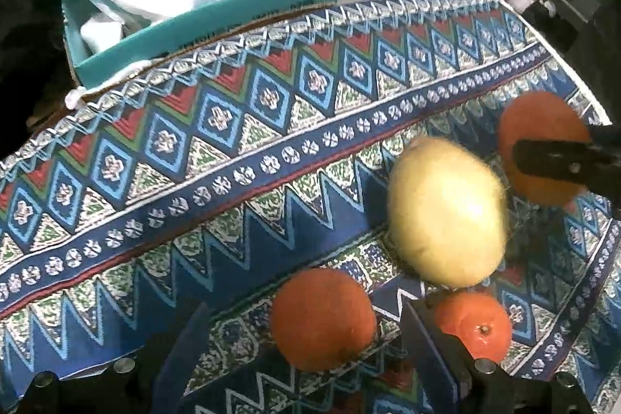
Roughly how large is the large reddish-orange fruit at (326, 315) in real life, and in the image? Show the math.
True size ~ 4.3 cm
Opposite edges: (275, 342), (366, 295)
Apparent size = sqrt((366 - 275)**2 + (342 - 295)**2) = 102 px
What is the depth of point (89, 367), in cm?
11.6
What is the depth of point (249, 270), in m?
0.159
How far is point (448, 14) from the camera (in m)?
0.238
